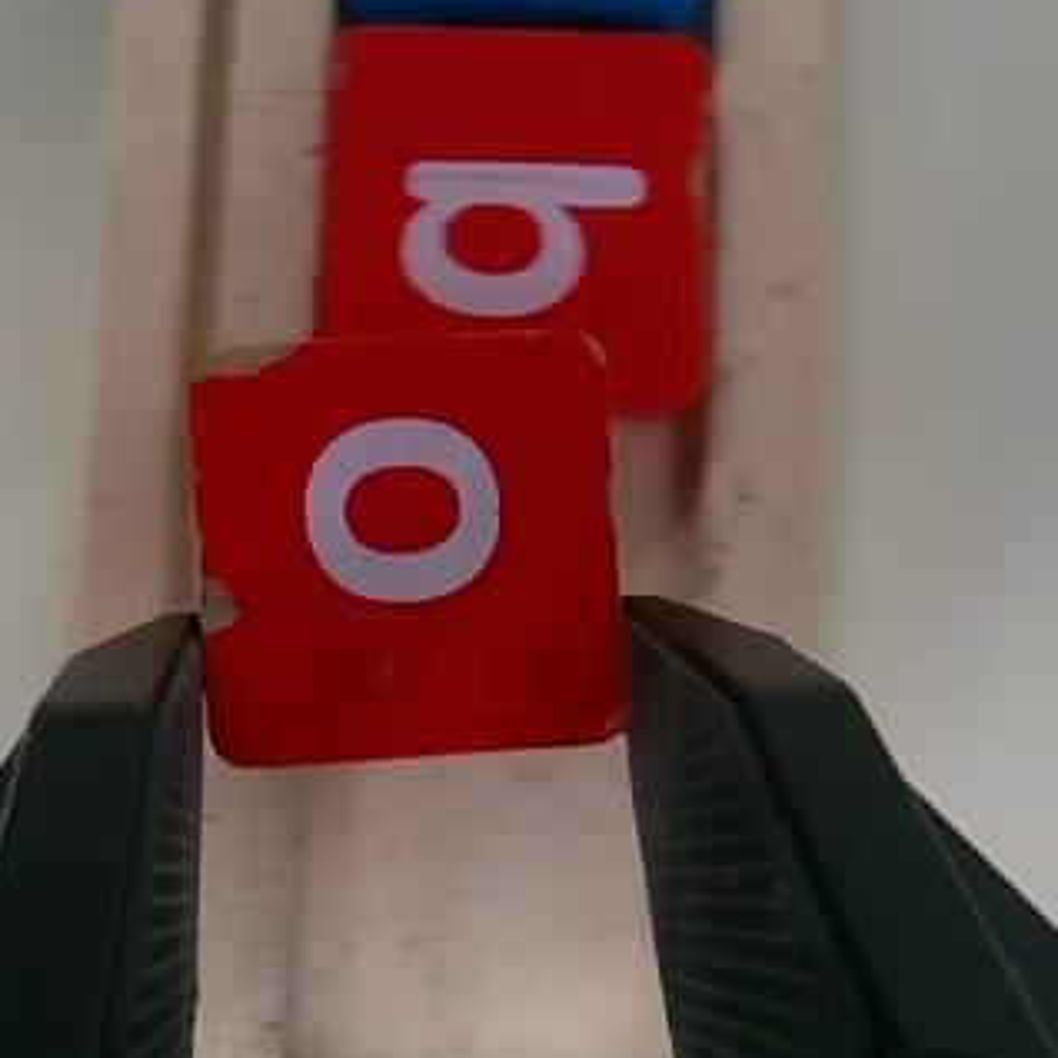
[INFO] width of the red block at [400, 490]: 3.0 cm
